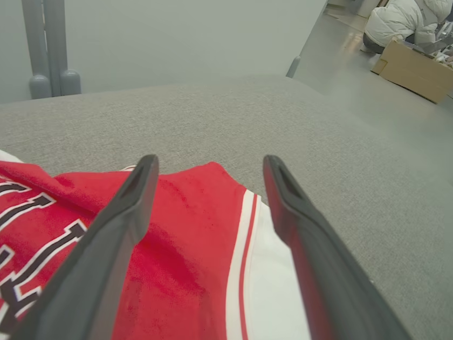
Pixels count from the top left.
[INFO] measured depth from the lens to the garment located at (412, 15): 2.0 m
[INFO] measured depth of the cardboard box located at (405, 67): 2.0 m
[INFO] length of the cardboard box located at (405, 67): 0.6 m
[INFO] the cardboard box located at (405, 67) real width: 0.3 m
